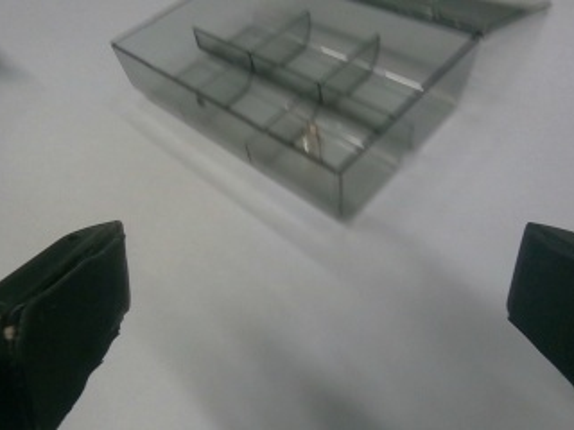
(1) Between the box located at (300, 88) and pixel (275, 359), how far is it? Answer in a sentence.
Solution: Pixel (275, 359) and the box located at (300, 88) are 16.9cm apart.
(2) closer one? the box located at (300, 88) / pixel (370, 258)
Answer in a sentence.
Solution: Weighing the box located at (300, 88) against pixel (370, 258) for camera distance, the nearer is pixel (370, 258).
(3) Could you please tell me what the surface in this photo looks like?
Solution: It is a plain, smooth, whitish surface.
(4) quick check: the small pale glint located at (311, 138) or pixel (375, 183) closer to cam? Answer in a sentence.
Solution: In the depth comparison of the small pale glint located at (311, 138) and pixel (375, 183), the closer one is pixel (375, 183).
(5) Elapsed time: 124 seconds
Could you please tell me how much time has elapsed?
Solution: 124 seconds
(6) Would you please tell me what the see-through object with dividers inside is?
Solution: It is a clear plastic compartment box with its lid open.
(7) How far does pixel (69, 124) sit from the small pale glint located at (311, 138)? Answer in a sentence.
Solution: The estimated distance from pixel (69, 124) to the small pale glint located at (311, 138) is 17.4cm.
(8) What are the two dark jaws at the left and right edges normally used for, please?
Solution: They are normally used for gripping and picking up objects.
